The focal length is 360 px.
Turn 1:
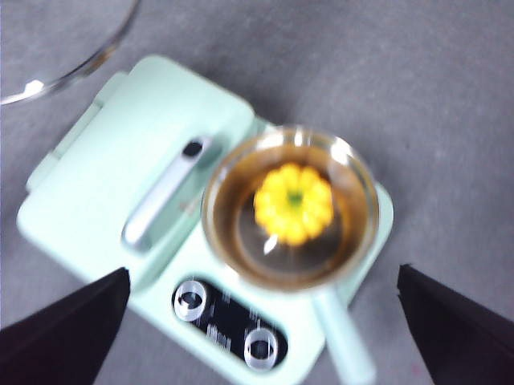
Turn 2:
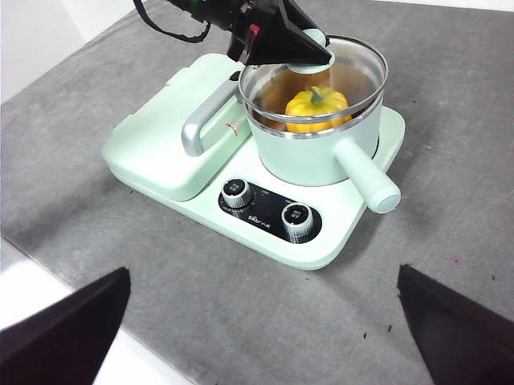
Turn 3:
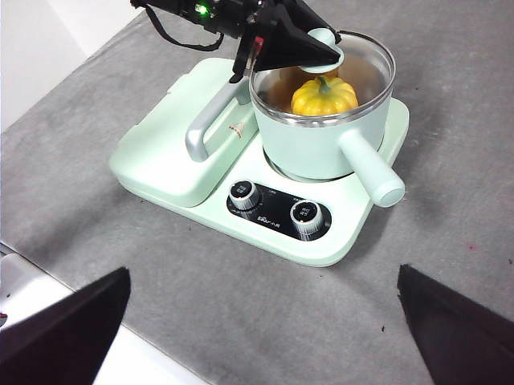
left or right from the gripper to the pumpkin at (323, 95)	right
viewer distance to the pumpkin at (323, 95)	42.3cm
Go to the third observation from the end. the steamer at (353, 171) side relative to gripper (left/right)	right
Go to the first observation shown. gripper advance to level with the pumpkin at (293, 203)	21.8cm
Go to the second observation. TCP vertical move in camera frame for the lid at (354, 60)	up
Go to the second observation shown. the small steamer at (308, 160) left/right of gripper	right
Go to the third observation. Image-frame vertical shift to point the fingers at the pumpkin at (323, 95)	up
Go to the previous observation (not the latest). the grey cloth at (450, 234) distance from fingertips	36.6cm
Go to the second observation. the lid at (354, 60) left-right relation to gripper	right
